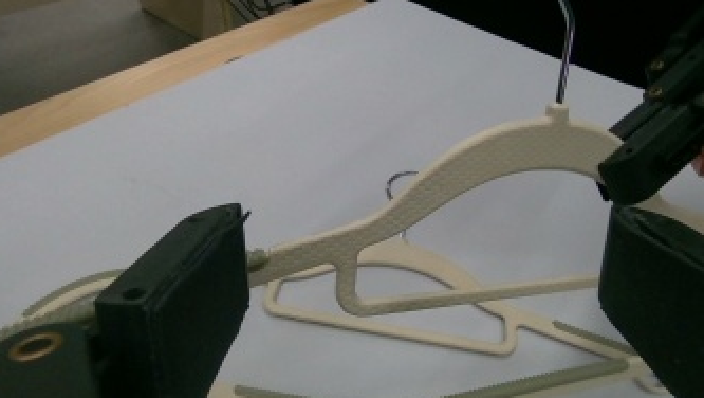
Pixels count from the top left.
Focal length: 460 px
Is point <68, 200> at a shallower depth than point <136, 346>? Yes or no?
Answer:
No.
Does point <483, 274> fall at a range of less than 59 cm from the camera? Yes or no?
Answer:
Yes.
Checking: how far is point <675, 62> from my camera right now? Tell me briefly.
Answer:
20.0 cm.
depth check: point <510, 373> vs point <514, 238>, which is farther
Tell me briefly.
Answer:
Point <514, 238>, I'd say.
